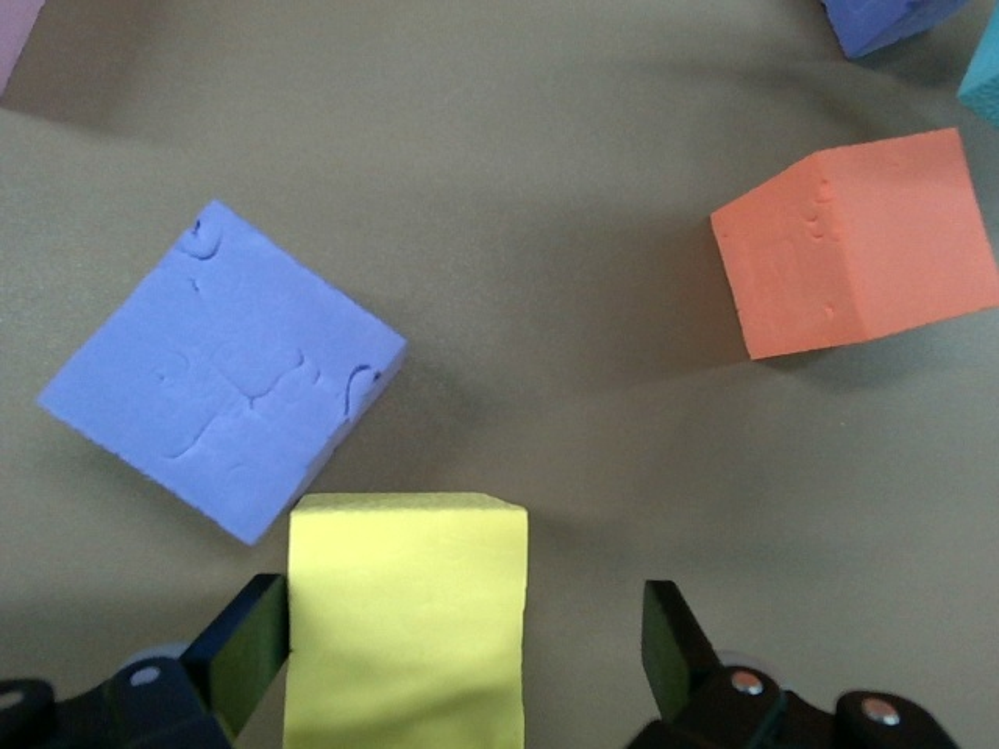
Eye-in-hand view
Q1. Moving from the yellow block located at column 408, row 584 to the cube located at column 862, row 245, does the horizontal pixel coordinate increase?
A1. yes

Q2. If they were matching objects, which would take up more pixels in this wrist-camera shot, the purple block located at column 865, row 24 or the yellow block located at column 408, row 584?
A2. the yellow block

Q3. Suppose I flip the picture like a mirror. Where does the yellow block located at column 408, row 584 land relative to the cube located at column 862, row 245: right or left?
A3. right

Q4. Which side of the gripper, from the camera's view, would a correct description put the purple block located at column 865, row 24 on, left or right?
A4. right

Q5. Moving straight at a fixed speed, which of the purple block located at column 865, row 24 or the yellow block located at column 408, row 584 would take the camera fewer seconds to touch?
A5. the yellow block

